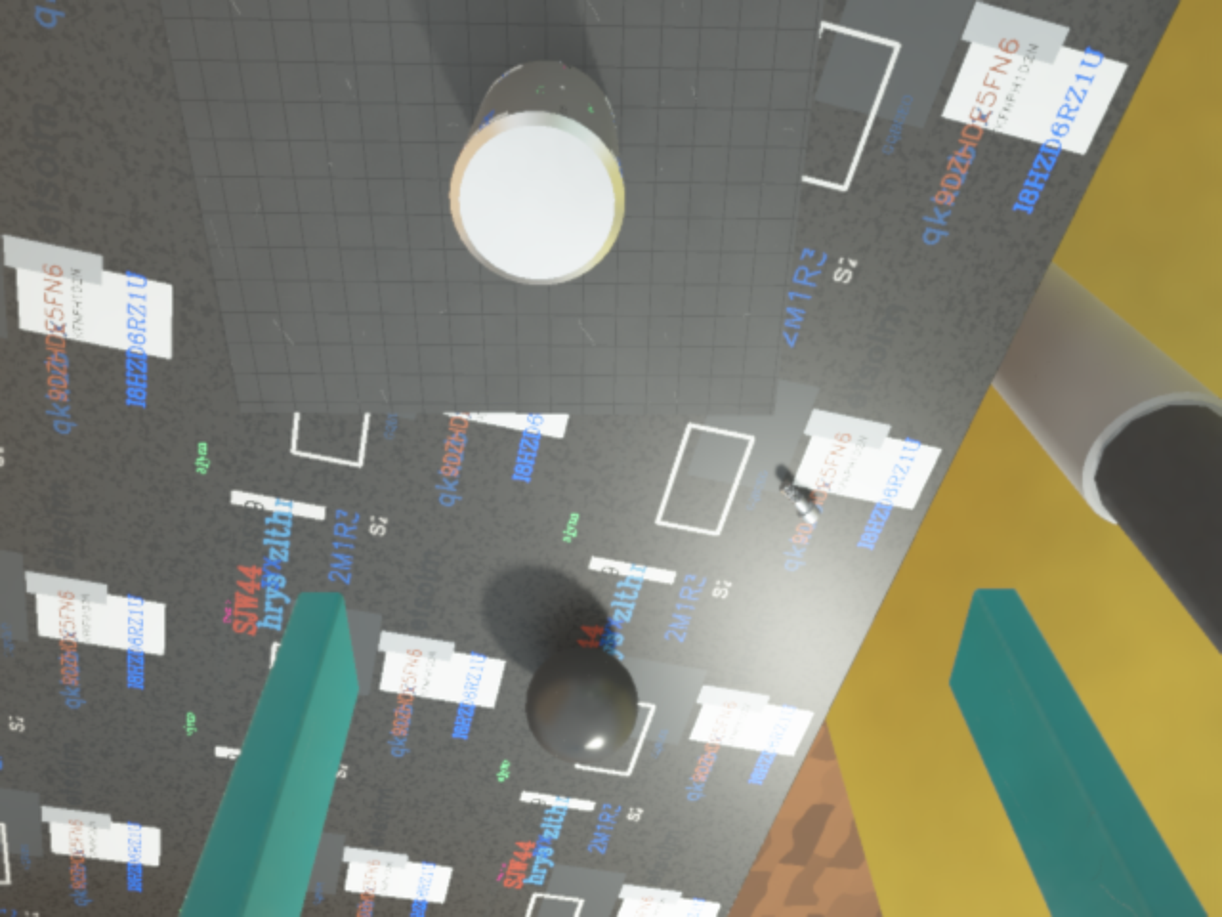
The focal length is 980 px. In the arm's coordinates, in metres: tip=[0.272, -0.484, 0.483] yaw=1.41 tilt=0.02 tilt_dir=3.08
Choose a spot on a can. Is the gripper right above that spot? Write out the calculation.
Can: at (539, 176)
Going straight down, the gripper lands at: (601, 80)
Gap right in the image ~ -0.024 m
Gap up in the image ~ -0.014 m
Image right, in the arm's axes = (cos(yaw), sin(yaw)) = (cos(1.41), sin(1.41)) = (0.160, 0.987)
Image up, in the arm's axes = (-sin(yaw), cos(yaw)) = (-0.987, 0.160)
Move = gap right * image right + gap up * image up = -0.024 * (0.160, 0.987) + (-0.014) * (-0.987, 0.160) = (0.010, -0.026) m
New position = tip + move = (0.272, -0.484) + (0.010, -0.026) = (0.282, -0.510) m
Distance to move = sqrt(0.010**2 + (-0.026)**2) = 0.028 m
Lined up (within 0.02 m)? 0.028 >= 0.02, so no
